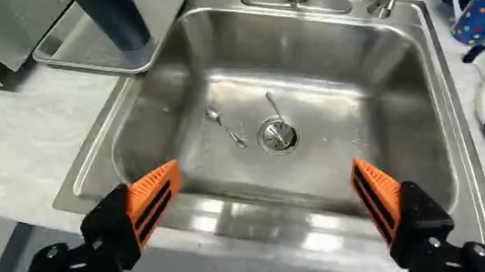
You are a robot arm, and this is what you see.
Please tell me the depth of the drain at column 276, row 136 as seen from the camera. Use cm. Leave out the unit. 58.4
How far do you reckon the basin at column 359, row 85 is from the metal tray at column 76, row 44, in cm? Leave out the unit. 68.0
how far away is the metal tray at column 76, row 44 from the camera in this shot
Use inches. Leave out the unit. 17.5
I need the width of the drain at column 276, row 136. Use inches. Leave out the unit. 4.2
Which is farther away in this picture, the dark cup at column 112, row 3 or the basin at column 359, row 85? basin
